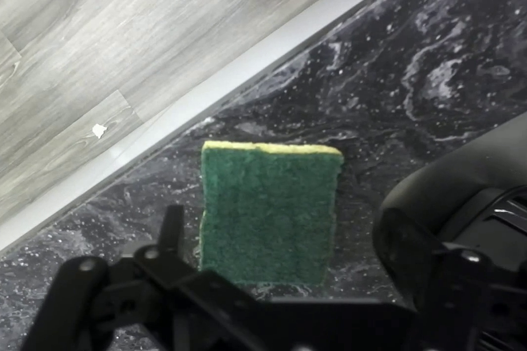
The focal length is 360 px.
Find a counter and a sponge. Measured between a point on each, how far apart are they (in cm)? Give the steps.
Counter: at (439, 89), depth ≈ 17.8 cm
Sponge: at (270, 213), depth ≈ 18.5 cm
Offset across the image ≈ 10.3 cm
Depth offset = 18.5 - 17.8 = 0.7 cm
Straight-line distance = sqrt(offset across the image^2 + depth offset^2) = sqrt(10.3^2 + 0.7^2) = 10.3 cm
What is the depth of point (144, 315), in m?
0.114
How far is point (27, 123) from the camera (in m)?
1.209
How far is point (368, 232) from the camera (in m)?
0.207
